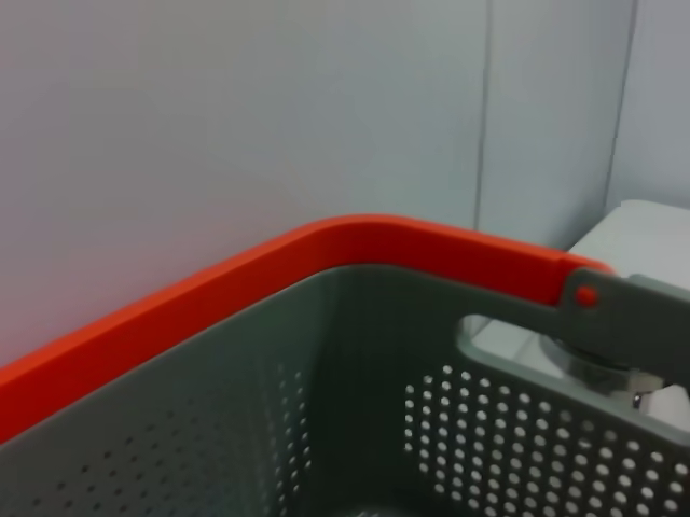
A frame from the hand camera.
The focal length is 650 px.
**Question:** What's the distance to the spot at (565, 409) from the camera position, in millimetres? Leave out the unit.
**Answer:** 304

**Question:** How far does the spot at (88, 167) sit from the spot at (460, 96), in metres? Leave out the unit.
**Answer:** 0.282

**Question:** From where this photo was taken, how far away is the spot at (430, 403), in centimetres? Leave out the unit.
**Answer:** 34.8

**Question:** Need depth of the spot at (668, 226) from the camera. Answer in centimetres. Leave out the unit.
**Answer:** 73.2

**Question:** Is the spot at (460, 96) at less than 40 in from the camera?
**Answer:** yes

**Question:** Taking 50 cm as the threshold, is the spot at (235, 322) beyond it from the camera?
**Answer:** no

